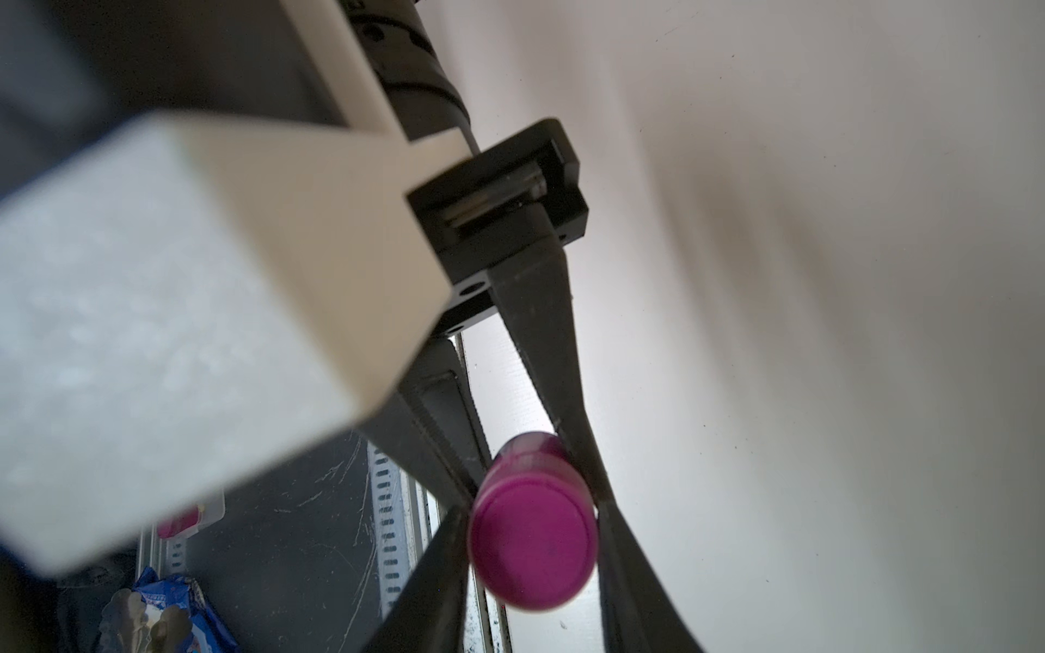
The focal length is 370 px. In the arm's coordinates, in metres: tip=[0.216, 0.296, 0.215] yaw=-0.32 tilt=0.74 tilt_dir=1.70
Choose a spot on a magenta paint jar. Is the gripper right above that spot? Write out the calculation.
Magenta paint jar: at (531, 529)
Going straight down, the gripper lands at: (527, 531)
Error right in the image ≈ 0.006 m
Error up in the image ≈ 0.004 m
Image right, in the arm's axes = (cos(yaw), sin(yaw)) = (cos(-0.32), sin(-0.32)) = (0.949, -0.315)
Image up, in the arm's axes = (-sin(yaw), cos(yaw)) = (0.315, 0.949)
Move = error right × image right + error up × image up = 0.006 × (0.949, -0.315) + 0.004 × (0.315, 0.949) = (0.007, 0.002) m
New position = tip + move = (0.216, 0.296) + (0.007, 0.002) = (0.223, 0.298) m
Distance to move = √(0.007² + 0.002²) = 0.007 m
Lined up (within 0.02 m)? 0.007 < 0.02, so yes
